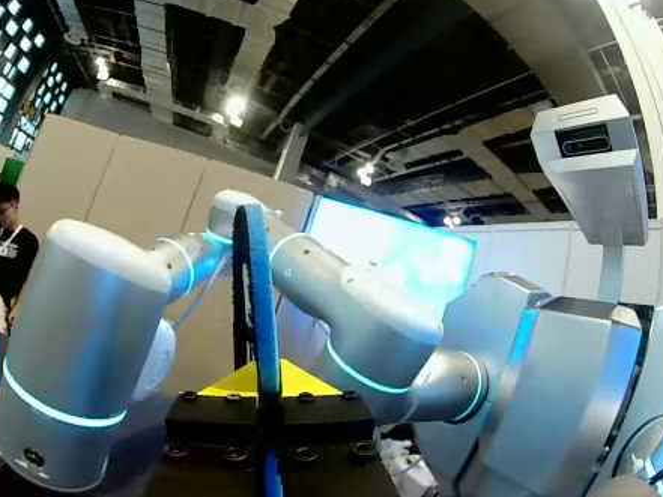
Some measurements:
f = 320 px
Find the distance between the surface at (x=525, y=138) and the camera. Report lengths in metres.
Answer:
About 4.980 metres.
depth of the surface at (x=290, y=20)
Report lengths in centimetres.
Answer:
About 406.6 centimetres.
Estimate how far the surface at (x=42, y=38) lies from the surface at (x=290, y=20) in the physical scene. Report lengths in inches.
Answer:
About 227.7 inches.
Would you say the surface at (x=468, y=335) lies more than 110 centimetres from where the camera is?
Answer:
No.
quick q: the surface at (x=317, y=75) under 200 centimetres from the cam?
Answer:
No.
